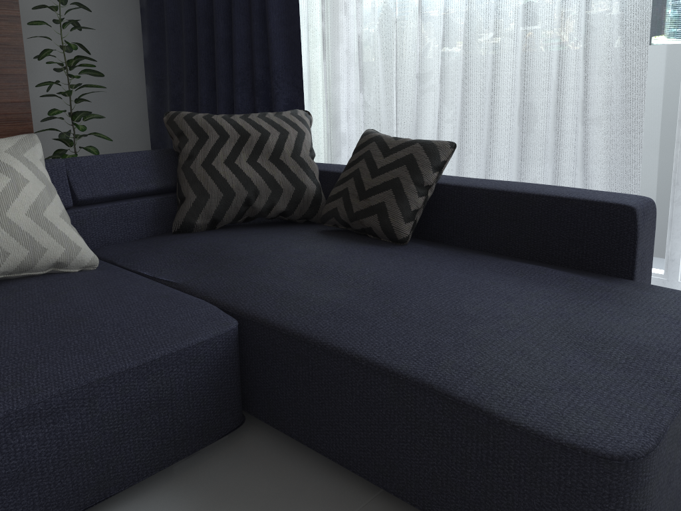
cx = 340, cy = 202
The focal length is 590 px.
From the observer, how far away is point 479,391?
1011mm

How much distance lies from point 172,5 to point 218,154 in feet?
6.97

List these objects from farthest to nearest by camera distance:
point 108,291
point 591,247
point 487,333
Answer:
1. point 591,247
2. point 108,291
3. point 487,333

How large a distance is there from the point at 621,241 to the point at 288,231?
3.46 ft

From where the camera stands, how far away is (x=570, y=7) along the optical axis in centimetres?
222

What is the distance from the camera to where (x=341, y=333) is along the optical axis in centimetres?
124

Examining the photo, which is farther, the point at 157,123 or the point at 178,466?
the point at 157,123

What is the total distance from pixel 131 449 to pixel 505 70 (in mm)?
1986

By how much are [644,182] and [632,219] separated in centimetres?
78

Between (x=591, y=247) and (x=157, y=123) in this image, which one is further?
(x=157, y=123)

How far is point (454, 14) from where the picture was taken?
2.57 metres

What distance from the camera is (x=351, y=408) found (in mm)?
1181

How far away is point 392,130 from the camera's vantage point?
288cm

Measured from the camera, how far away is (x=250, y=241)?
6.17ft

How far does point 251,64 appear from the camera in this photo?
344 centimetres

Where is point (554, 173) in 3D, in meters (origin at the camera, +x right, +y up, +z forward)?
(0.85, 0.12, 2.34)

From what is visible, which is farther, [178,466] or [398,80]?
[398,80]

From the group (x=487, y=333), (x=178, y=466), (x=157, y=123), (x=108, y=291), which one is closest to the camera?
(x=487, y=333)

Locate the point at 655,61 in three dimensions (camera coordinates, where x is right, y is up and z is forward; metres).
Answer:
(1.15, 0.52, 2.15)

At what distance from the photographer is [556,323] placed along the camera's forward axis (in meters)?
1.25

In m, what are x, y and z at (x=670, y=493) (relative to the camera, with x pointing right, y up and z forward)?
(0.55, -0.49, 0.98)

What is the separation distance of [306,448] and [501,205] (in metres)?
0.93

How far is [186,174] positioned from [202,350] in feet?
3.27
